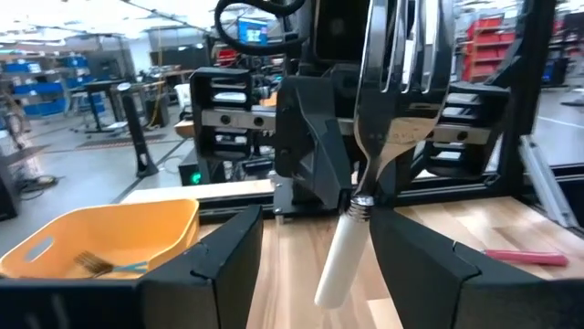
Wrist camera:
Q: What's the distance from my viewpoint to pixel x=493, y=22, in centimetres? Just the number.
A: 487
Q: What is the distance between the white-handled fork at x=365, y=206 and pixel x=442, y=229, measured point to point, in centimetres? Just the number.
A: 40
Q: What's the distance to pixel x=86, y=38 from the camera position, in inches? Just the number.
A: 188
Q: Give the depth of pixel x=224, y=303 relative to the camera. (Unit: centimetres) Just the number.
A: 6
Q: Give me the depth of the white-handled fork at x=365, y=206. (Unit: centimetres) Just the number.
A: 11
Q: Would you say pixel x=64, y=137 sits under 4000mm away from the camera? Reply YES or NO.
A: NO
